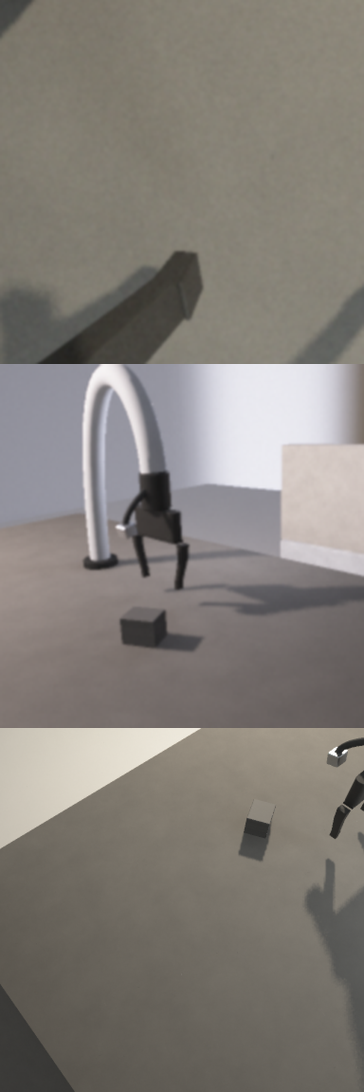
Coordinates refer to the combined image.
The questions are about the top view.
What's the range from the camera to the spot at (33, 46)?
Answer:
Around 16.8 centimetres.
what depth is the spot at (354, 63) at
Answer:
Looks like 12.9 centimetres.
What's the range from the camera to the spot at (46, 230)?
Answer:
20.2 centimetres.
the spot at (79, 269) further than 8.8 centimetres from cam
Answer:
yes
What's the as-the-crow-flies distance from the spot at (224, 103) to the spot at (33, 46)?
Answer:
It comes to 9.5 centimetres.
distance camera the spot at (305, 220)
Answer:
Estimated at 15.7 centimetres.
